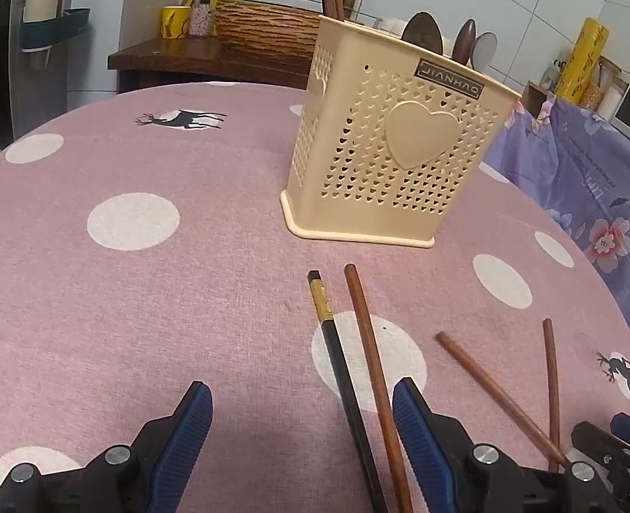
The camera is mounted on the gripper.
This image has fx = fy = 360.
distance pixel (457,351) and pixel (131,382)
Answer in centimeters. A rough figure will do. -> Best guess: 20 centimeters.
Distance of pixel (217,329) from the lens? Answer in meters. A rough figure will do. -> Its depth is about 0.19 meters.
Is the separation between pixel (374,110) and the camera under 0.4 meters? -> Yep.
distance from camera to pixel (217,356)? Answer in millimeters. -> Estimated at 174 millimeters.
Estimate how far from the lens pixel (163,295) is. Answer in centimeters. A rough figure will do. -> Maybe 19 centimeters.
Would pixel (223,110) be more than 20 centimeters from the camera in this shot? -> Yep.
